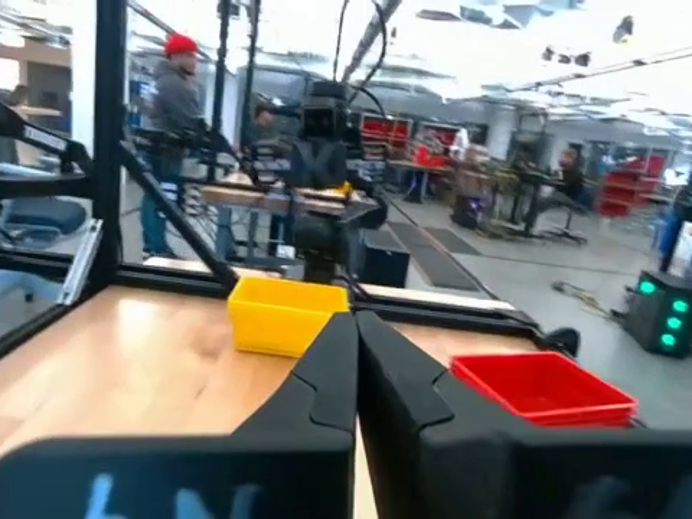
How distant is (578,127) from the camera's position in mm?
5040

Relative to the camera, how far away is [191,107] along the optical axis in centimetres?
263.0

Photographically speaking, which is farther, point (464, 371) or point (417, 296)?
point (417, 296)

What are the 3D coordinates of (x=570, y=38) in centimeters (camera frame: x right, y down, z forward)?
(221.8, -219.8, 472.5)

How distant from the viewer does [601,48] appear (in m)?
4.72

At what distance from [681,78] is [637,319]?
2.72m

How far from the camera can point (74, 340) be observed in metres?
0.57

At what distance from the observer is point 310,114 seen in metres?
0.62

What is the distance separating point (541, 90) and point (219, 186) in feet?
13.49

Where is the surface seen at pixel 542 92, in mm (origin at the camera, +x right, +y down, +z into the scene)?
(2042, -1736, 4952)

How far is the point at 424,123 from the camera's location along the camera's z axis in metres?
5.14

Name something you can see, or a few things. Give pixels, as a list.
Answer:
- pale marking (100, 499)

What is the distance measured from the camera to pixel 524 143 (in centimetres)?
512.8

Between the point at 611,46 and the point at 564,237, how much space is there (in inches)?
78.55

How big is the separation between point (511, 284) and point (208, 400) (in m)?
4.30

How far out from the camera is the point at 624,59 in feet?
15.43

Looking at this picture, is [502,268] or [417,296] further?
[502,268]

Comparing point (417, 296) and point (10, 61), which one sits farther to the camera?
point (10, 61)
